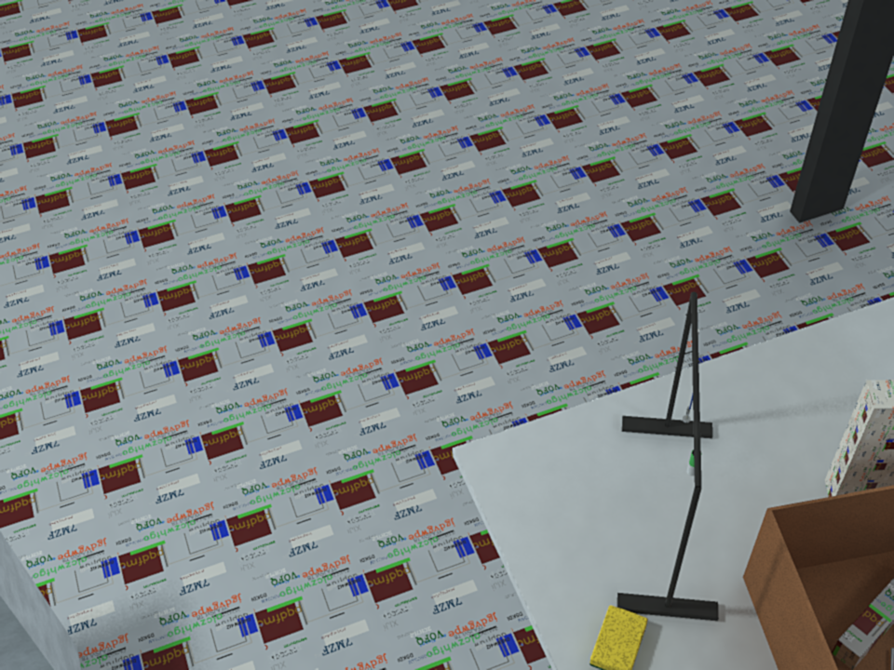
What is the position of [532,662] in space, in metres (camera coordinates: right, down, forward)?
(0.200, 0.770, 2.736)

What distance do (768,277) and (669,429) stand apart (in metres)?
1.54

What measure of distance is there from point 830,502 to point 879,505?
0.10m

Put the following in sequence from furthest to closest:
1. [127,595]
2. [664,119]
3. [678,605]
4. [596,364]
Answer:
[664,119], [596,364], [127,595], [678,605]

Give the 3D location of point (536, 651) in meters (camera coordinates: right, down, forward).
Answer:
(0.213, 0.750, 2.752)

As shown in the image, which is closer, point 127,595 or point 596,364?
point 127,595

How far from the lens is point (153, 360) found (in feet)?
10.97

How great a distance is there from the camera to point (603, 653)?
1.80m

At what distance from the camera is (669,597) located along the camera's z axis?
183.3 cm

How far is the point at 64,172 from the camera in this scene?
3856 mm

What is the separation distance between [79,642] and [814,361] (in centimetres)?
182.9

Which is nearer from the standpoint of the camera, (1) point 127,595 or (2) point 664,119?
(1) point 127,595

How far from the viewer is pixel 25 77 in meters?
4.18

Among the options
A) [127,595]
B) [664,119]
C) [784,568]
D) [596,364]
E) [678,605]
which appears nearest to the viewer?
[784,568]

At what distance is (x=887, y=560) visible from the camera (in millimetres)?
1909

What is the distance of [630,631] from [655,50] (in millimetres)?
2807

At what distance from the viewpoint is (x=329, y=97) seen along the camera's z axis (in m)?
4.06

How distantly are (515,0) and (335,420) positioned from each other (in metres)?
1.99

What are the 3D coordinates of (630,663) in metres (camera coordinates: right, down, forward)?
(0.283, 0.506, 1.789)

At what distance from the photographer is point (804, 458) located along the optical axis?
6.698 feet

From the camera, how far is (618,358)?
10.806 feet

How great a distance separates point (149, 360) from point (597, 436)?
1692 millimetres

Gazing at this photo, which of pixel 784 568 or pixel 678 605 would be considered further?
pixel 678 605
